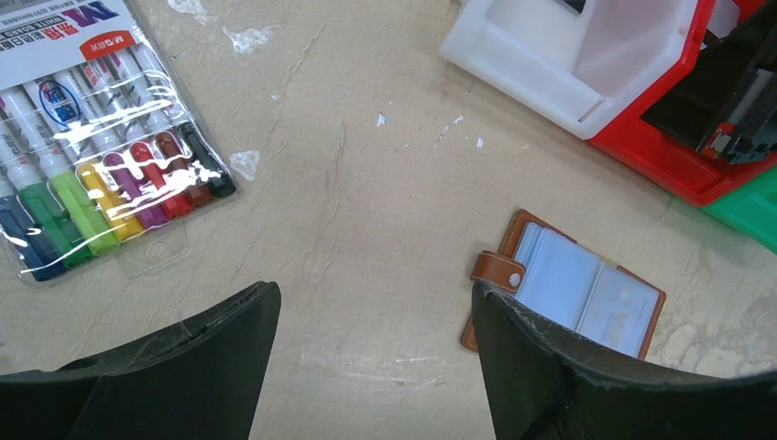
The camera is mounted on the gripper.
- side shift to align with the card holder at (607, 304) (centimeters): 17 right
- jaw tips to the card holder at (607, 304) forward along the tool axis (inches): 3
